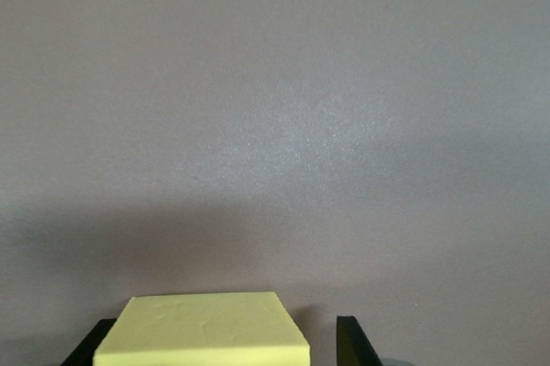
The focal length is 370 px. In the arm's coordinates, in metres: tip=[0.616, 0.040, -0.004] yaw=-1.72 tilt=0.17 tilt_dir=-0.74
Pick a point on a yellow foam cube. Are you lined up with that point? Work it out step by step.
Yellow foam cube: pixel (201, 355)
Going straight down, the gripper lands at: (228, 325)
Error right in the image ≈ -0.010 m
Error up in the image ≈ 0.011 m, after correcting for the viewing angle (in raw pixels, the point is below the landing spot)
Image right, in the arm's axes = (cos(yaw), sin(yaw)) = (cos(-1.72), sin(-1.72)) = (-0.149, -0.989)
Image up, in the arm's axes = (-sin(yaw), cos(yaw)) = (0.989, -0.149)
Move = error right · image right + error up · image up = -0.010 · (-0.149, -0.989) + 0.011 · (0.989, -0.149) = (0.012, 0.008) m
Goal = tip + move = (0.616, 0.040) + (0.012, 0.008) = (0.628, 0.048) m
Length of the move = √(0.012² + 0.008²) = 0.014 m
Lined up (within 0.02 m)? 0.014 < 0.02, so yes
